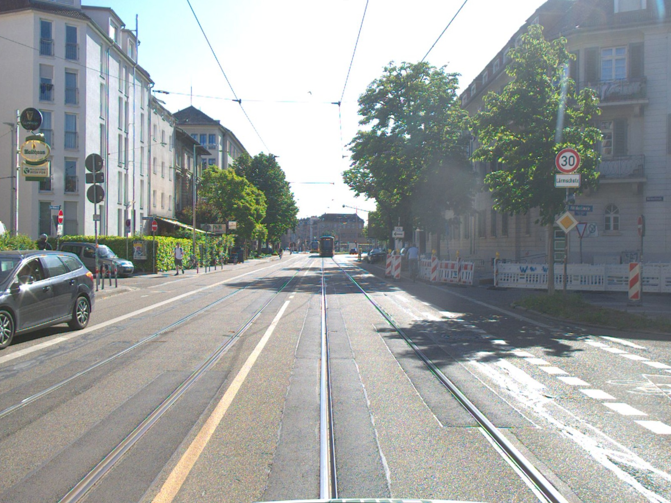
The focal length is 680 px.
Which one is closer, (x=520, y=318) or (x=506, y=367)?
(x=506, y=367)

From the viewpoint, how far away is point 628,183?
1208 inches

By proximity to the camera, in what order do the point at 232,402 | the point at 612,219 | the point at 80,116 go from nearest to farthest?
1. the point at 232,402
2. the point at 612,219
3. the point at 80,116

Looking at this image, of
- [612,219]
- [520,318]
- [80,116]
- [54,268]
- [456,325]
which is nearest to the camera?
[54,268]

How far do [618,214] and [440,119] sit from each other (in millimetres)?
10165

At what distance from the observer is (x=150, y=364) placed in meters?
9.07

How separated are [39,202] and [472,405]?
134 ft

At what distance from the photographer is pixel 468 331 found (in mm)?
12843

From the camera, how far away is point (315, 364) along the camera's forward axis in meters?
9.14

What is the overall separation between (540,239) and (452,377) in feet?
88.5

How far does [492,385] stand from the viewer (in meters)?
7.81

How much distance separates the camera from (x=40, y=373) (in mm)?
8634

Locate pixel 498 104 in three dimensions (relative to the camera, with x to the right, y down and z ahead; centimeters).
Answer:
(482, -416, 1997)

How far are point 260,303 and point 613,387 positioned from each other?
1217cm

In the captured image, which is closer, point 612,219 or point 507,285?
point 507,285

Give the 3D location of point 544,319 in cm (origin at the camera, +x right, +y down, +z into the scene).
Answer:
(477, 149, 1541)

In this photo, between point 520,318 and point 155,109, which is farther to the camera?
point 155,109

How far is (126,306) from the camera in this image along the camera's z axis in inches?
720

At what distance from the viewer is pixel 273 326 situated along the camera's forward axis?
1336 cm

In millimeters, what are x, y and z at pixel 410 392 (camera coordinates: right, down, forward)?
(812, 1456, 7349)

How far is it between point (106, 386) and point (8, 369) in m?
2.02

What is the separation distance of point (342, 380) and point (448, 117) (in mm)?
29920

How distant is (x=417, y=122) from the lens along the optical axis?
1460 inches
